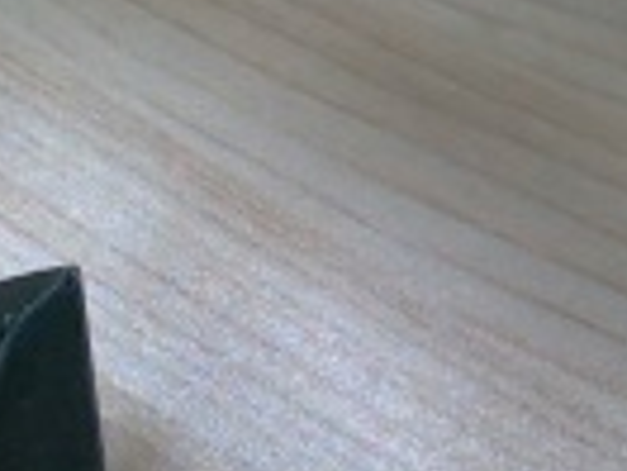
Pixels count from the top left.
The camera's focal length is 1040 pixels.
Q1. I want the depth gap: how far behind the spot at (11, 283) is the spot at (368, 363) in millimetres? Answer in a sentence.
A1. It's 22 millimeters deeper.

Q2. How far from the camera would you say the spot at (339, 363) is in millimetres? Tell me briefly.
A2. Estimated at 104 millimeters.

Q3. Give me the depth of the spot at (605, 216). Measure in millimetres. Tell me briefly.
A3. Roughly 107 millimeters.

